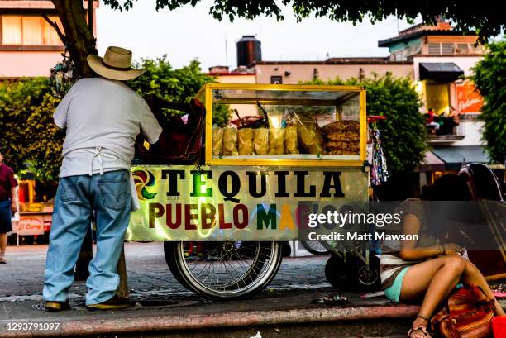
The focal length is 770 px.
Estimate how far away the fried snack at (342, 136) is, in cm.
677.0
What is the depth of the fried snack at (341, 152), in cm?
673.8
